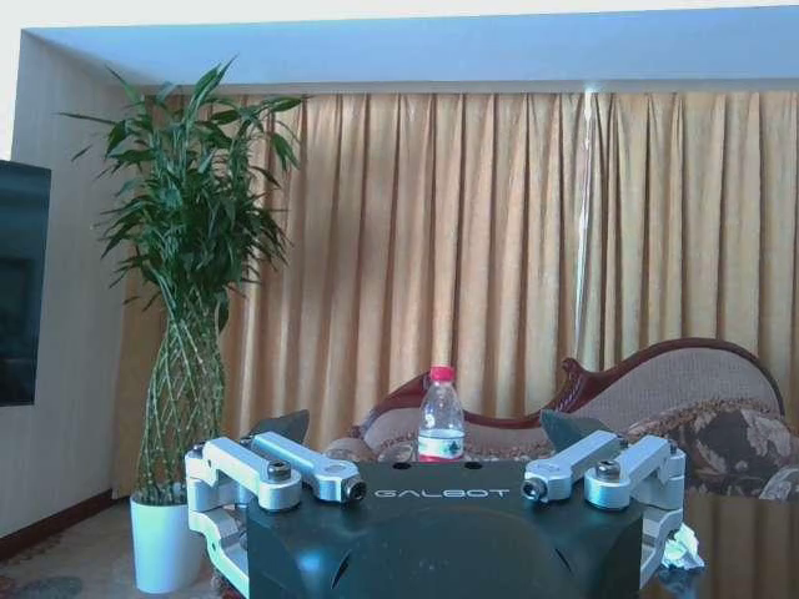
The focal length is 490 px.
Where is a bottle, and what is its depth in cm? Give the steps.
Position in the image: (442, 429)
Edges: (421, 413), (462, 413)
Span in pixels = 462 - 421 = 41 px
True span: about 5.7 cm
Distance from the camera = focal length * true span / span in pixels = 490 * 5.7 / 41 = 68.1 cm
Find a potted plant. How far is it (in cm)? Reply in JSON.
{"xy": [195, 224], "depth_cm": 196.5}
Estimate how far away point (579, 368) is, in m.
2.021
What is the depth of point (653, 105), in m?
2.598
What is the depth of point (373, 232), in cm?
270.1
